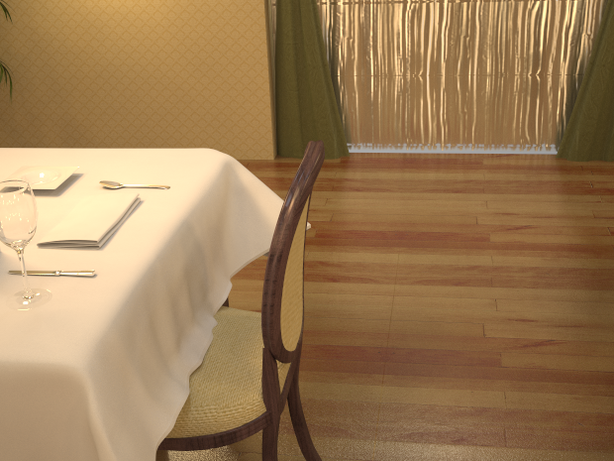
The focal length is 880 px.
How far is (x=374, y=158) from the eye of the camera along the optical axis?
459 centimetres

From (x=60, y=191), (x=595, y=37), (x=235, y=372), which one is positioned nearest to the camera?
(x=235, y=372)

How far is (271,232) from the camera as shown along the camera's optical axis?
2377mm

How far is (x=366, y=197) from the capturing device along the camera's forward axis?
4086 millimetres

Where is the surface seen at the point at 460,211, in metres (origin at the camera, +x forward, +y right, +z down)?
(3.89, 0.68, -0.08)

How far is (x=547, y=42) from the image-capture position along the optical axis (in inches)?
172

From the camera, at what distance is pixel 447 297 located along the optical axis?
3168 mm

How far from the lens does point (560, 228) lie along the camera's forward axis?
368 cm

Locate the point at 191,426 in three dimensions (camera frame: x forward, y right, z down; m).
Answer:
(1.82, -0.24, 0.41)

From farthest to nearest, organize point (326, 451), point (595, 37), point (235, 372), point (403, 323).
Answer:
point (595, 37) > point (403, 323) > point (326, 451) > point (235, 372)

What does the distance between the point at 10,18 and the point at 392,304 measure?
2.51m

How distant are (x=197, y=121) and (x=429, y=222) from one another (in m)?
1.48

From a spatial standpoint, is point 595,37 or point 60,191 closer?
point 60,191

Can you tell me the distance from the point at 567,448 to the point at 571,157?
7.69 ft

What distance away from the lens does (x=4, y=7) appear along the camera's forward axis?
170 inches

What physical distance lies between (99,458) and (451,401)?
1380 millimetres

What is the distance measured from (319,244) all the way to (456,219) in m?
0.63

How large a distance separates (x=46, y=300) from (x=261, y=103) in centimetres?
299

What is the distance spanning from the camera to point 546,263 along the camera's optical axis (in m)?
3.39

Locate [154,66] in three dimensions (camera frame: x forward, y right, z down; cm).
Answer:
(452, -78, -84)

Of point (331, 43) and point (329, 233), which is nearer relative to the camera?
point (329, 233)

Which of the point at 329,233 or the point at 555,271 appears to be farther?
the point at 329,233

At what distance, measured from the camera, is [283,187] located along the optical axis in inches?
167
